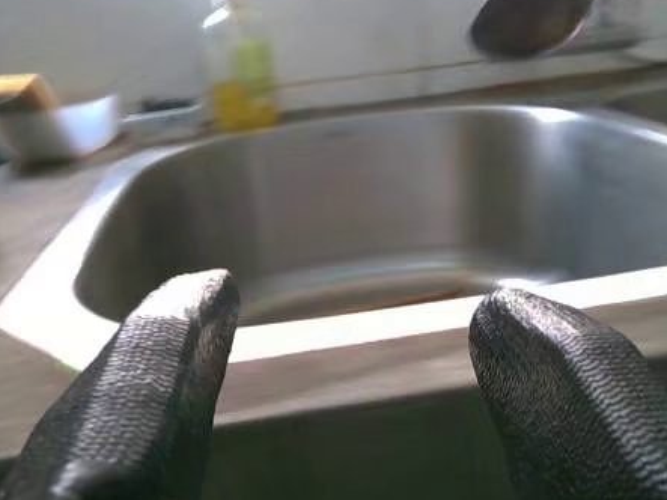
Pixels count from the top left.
What's the distance to the spot at pixel <538, 127> from the camera position?
[1] 626 mm [2] 329 mm
[1]
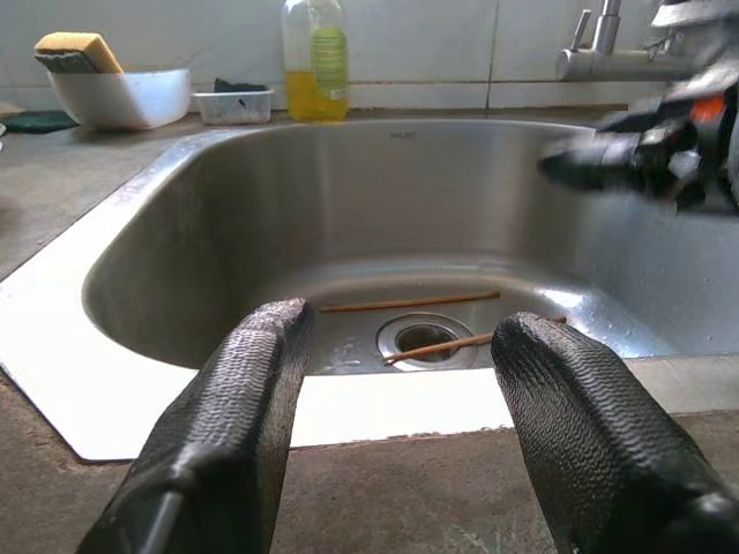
What's the distance to the spot at pixel <707, 446> from the camera position?
[1] 202 mm [2] 379 mm [3] 108 mm [4] 58 mm
[3]
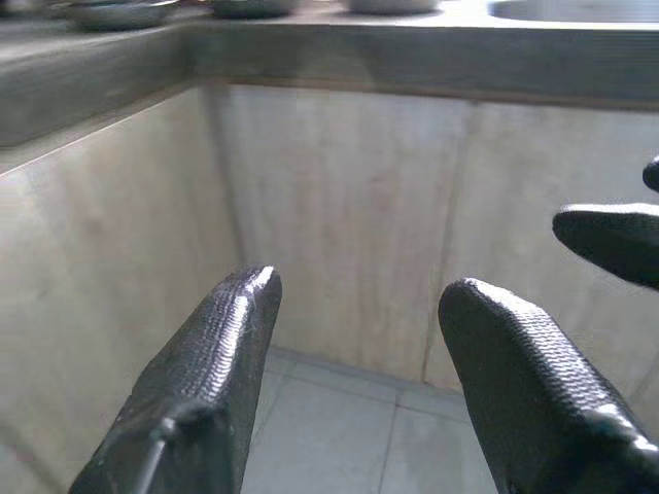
What's the distance to the spot at pixel <246, 406> from the camera position?
[1] 71 mm [2] 42 mm [3] 24 mm
[1]
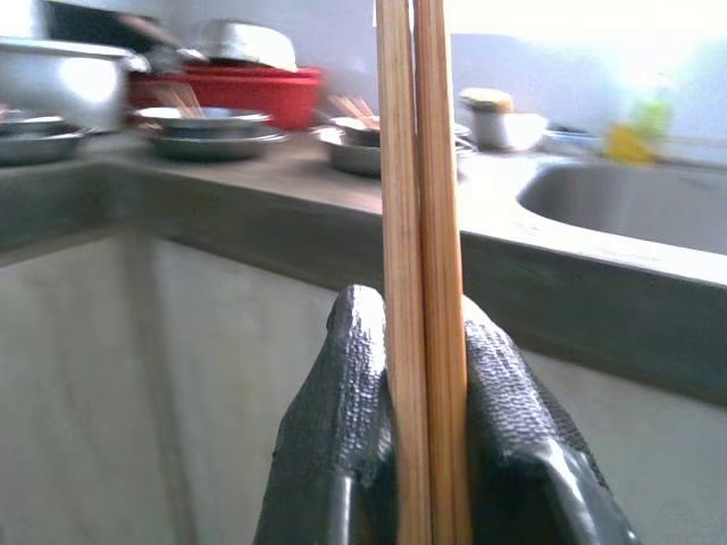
What's the distance to the spot at pixel <282, 190> from the camera position?
[1] 544 mm [2] 771 mm [3] 384 mm [4] 1091 mm
[3]
